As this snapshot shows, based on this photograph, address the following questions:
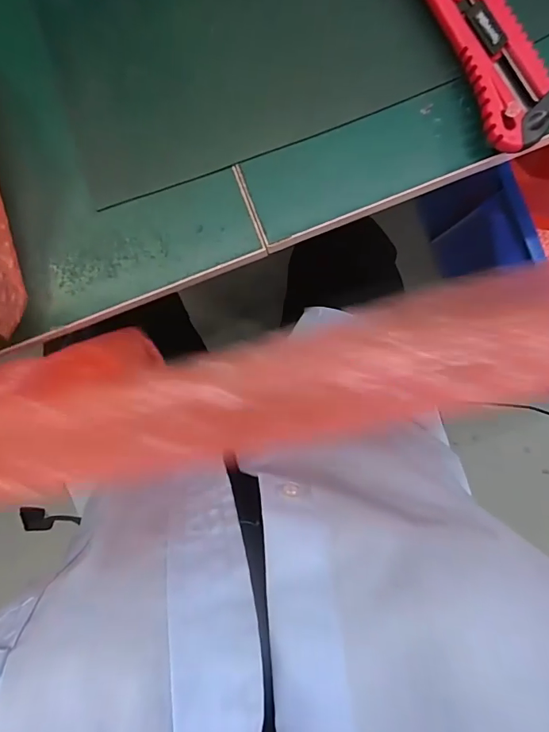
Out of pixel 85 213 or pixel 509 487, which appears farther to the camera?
pixel 509 487

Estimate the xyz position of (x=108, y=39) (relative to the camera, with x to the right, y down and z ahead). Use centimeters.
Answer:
(-10.4, -20.4, 25.2)

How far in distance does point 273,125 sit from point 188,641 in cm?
25.9

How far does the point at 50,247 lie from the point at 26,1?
0.511ft

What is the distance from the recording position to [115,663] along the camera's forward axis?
14.7 centimetres

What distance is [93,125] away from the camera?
0.852ft

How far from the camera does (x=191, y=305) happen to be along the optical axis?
24.14 inches

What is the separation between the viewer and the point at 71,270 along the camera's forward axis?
0.881 ft

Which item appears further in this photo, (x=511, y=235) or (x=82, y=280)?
(x=511, y=235)

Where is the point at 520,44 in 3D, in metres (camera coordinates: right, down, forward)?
(0.134, -0.176, 0.229)

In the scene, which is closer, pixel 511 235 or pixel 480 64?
pixel 480 64

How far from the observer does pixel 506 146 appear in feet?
0.77

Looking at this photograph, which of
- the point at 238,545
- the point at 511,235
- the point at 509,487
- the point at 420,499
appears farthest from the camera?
the point at 509,487

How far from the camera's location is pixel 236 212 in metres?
0.26

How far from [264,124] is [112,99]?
9.7 centimetres

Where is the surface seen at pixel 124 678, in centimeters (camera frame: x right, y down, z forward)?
(-4.6, 9.5, 14.5)

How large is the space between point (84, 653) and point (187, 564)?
0.134 ft

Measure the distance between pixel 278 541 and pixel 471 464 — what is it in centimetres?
99.7

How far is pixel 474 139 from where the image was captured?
252 millimetres

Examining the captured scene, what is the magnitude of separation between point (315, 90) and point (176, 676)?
0.29 m

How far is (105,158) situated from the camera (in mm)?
261

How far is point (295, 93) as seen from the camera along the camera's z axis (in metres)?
0.25

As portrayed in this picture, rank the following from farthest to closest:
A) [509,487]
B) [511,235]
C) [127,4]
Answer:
[509,487], [511,235], [127,4]
